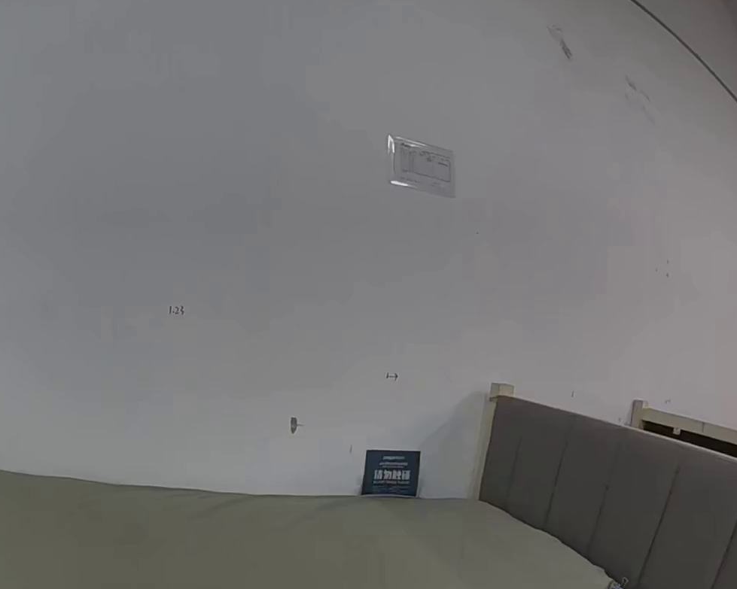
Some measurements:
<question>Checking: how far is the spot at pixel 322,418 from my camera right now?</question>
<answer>Seen from the camera, the spot at pixel 322,418 lies at a depth of 1112 millimetres.</answer>
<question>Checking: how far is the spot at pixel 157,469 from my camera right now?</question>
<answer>Seen from the camera, the spot at pixel 157,469 lies at a depth of 939 millimetres.</answer>
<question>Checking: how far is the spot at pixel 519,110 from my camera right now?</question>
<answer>Seen from the camera, the spot at pixel 519,110 lies at a depth of 1468 millimetres.</answer>
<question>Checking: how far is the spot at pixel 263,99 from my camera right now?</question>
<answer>Seen from the camera, the spot at pixel 263,99 lies at a depth of 1149 millimetres.</answer>
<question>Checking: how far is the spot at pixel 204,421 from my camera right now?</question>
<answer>Seen from the camera, the spot at pixel 204,421 lies at a depth of 1000 millimetres.</answer>
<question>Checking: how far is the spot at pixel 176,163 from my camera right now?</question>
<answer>Seen from the camera, the spot at pixel 176,163 lies at a depth of 1047 millimetres.</answer>
